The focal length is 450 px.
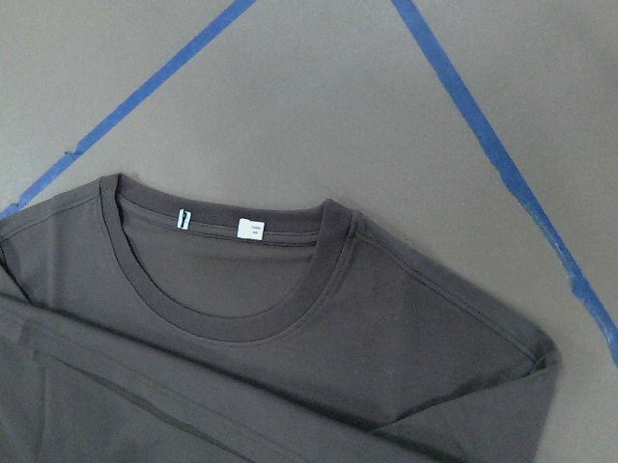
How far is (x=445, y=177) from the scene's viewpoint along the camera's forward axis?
0.260 m

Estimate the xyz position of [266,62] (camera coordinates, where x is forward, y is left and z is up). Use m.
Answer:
(0.294, 0.029, 0.111)

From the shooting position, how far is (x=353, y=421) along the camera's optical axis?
289 mm

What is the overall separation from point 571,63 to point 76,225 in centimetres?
35.5

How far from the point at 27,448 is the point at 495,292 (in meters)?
0.411

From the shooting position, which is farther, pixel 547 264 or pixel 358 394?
pixel 358 394

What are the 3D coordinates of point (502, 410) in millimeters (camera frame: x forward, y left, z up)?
(258, -111, -104)

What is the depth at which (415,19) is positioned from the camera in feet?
0.853

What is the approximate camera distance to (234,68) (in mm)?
302

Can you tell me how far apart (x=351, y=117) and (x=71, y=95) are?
226 millimetres

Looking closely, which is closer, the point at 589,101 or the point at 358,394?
the point at 589,101

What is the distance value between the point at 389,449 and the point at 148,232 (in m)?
0.225

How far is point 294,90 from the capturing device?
28.8 cm

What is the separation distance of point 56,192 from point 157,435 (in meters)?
0.209

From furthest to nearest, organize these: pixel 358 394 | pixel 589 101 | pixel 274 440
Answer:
pixel 274 440
pixel 358 394
pixel 589 101

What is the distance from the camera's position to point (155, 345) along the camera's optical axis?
337 millimetres

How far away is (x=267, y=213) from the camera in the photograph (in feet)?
0.984

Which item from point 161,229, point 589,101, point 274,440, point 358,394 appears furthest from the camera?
point 161,229

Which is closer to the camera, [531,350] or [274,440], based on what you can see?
[531,350]

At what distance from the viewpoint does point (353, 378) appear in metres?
0.288

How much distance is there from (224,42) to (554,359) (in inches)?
11.15

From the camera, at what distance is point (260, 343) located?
1.009ft

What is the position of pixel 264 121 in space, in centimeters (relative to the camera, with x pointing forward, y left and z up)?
(29.7, 3.1, 7.3)
